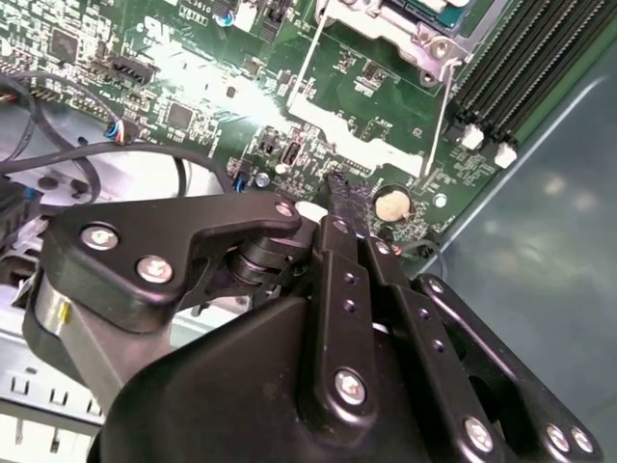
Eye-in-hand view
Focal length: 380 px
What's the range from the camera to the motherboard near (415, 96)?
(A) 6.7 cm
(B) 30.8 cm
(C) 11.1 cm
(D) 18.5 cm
(D) 18.5 cm

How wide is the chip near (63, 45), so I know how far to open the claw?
1.2 cm.

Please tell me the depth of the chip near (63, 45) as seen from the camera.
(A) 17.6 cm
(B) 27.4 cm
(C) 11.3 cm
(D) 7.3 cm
(A) 17.6 cm

